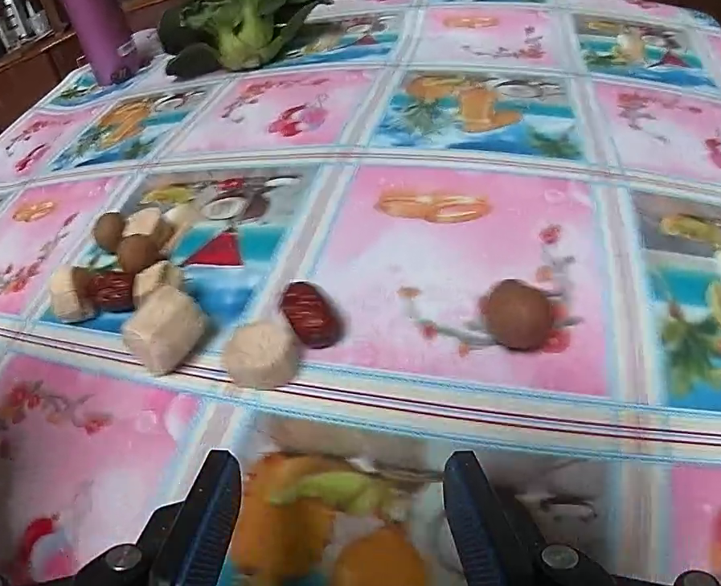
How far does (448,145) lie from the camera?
0.891ft

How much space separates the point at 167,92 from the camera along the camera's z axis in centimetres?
42.2

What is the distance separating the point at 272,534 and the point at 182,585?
0.077 m

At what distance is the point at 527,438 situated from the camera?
0.148 meters

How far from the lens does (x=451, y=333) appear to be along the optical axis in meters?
0.181

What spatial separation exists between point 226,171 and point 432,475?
0.219 m

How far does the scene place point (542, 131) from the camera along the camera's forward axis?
0.275m

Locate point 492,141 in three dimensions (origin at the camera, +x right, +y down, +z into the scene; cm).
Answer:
(7.6, -8.8, 27.0)

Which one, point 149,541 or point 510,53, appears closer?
point 149,541

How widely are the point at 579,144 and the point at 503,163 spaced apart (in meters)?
0.055

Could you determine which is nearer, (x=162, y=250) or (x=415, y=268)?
(x=415, y=268)

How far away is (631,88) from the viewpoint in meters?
0.314

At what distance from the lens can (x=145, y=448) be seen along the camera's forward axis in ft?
0.535

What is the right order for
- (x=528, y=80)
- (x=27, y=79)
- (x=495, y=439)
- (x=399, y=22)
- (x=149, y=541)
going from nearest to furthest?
1. (x=149, y=541)
2. (x=495, y=439)
3. (x=528, y=80)
4. (x=399, y=22)
5. (x=27, y=79)

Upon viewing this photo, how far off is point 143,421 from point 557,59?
39.3 centimetres

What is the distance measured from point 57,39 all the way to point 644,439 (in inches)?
65.39

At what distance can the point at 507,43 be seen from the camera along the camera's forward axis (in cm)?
38.6

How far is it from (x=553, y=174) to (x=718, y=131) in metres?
0.159

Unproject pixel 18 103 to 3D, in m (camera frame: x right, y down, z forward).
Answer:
(-1.150, -0.679, 1.309)

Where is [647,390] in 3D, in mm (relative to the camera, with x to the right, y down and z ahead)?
(102, 32, 152)

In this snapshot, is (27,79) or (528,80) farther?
(27,79)

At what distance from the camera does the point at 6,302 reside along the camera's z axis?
0.241 m

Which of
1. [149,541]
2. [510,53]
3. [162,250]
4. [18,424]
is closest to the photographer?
[149,541]
